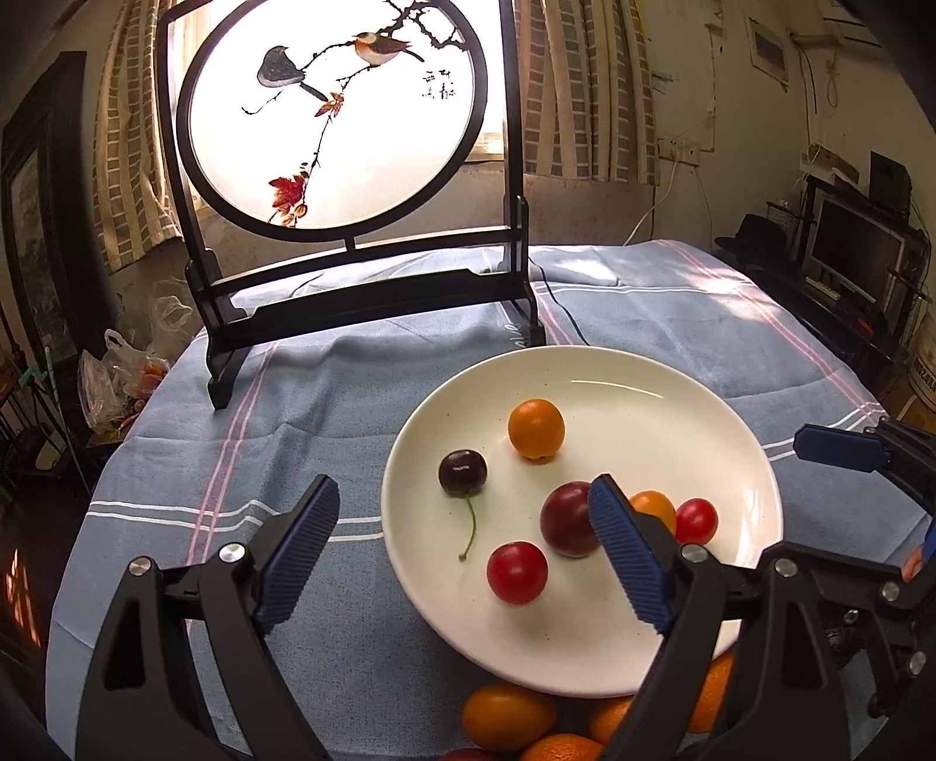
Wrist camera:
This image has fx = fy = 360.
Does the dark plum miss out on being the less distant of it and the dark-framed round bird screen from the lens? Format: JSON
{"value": "no"}

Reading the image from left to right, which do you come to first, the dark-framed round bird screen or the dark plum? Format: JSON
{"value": "the dark-framed round bird screen"}

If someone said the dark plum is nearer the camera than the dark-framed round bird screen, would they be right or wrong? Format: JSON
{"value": "right"}

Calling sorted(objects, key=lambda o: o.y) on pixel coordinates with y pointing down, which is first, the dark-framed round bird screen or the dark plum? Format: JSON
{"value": "the dark-framed round bird screen"}

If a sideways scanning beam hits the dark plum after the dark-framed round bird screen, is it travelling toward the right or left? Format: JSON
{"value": "right"}

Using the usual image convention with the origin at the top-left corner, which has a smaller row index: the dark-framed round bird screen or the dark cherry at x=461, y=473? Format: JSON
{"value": "the dark-framed round bird screen"}

